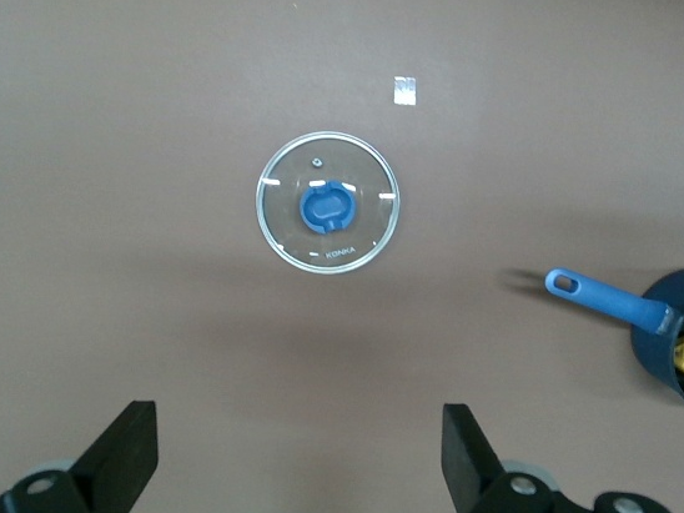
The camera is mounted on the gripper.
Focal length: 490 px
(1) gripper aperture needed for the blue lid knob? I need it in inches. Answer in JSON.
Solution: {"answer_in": 2.5}
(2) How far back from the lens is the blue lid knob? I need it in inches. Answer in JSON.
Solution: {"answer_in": 21.2}
